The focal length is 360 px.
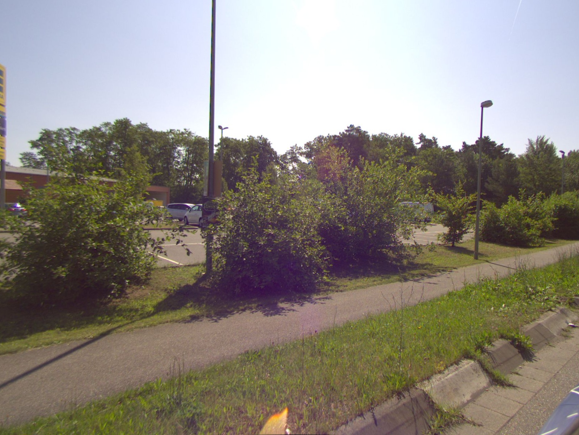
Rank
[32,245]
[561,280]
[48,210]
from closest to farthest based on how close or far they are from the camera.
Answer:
1. [48,210]
2. [32,245]
3. [561,280]

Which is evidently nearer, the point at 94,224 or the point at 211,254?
the point at 94,224

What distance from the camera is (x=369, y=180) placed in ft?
46.4

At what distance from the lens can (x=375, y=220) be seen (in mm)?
12624

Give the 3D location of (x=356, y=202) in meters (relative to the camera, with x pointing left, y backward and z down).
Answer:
(-2.60, -13.72, -0.56)

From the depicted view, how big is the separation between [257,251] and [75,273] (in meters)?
3.31

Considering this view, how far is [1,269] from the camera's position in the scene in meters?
7.10

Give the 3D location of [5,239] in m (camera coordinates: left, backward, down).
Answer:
(5.59, -7.14, 0.42)

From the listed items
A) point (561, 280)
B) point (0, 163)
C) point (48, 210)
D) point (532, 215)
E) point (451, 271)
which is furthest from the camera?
point (532, 215)

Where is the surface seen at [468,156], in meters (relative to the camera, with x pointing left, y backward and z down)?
(-36.18, -71.85, -11.91)

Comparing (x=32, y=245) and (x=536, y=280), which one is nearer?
(x=32, y=245)

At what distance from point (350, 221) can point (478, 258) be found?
6.00 meters

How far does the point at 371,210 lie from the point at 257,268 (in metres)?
5.96

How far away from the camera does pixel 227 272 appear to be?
8.61 metres

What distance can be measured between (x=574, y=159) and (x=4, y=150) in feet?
289

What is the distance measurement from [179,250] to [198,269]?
166 inches

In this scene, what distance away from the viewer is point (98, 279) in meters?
6.40

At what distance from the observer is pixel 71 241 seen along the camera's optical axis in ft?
21.4

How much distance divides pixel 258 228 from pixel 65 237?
358 cm

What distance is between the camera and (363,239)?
12.2 m

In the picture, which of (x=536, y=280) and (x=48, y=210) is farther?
(x=536, y=280)

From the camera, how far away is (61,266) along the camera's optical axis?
231 inches

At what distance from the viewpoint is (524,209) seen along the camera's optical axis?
892 inches
